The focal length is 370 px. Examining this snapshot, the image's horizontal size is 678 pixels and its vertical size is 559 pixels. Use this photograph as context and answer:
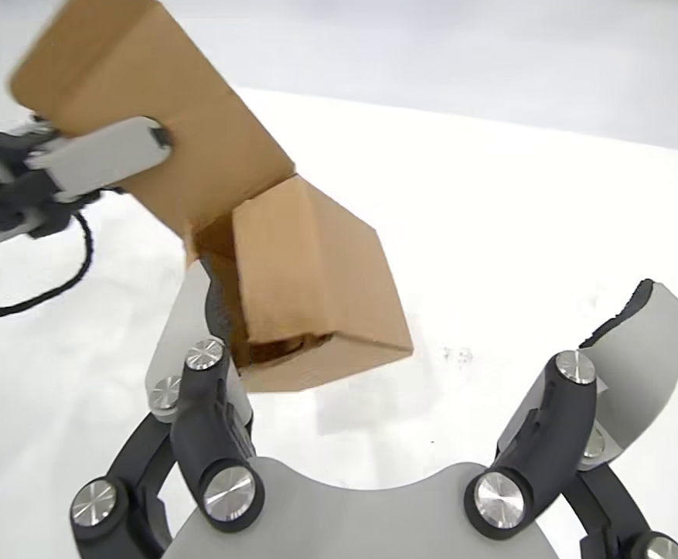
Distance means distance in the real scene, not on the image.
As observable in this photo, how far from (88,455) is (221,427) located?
1.073 ft

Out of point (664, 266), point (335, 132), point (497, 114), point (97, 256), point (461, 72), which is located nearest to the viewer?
point (664, 266)

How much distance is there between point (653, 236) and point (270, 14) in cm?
223.8

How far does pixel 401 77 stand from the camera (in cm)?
151.6

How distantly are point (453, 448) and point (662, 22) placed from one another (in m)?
2.365

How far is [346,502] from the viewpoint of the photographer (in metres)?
0.063

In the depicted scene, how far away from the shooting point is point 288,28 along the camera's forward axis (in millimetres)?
1834

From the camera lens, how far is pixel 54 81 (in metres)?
0.145

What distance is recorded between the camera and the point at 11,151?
0.518 feet

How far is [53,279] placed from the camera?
417mm

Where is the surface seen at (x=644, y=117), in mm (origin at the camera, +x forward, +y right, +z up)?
(1235, 1138, 602)

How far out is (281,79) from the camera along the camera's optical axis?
1622 millimetres

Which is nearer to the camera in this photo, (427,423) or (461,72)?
(427,423)

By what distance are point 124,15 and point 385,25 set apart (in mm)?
2014

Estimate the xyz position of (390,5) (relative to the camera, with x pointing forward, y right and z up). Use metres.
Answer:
(1.848, 0.232, 1.449)

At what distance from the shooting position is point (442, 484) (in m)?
0.064

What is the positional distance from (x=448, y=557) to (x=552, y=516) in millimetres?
269

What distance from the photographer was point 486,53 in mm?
1535

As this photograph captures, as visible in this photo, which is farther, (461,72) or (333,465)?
(461,72)

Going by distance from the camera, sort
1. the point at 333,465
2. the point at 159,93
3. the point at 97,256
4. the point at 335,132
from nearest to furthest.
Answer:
the point at 159,93
the point at 333,465
the point at 97,256
the point at 335,132

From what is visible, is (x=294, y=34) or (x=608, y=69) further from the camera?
(x=294, y=34)

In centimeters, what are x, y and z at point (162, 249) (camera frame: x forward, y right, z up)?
(41.6, -19.8, 2.9)

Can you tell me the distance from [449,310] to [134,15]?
11.68 inches
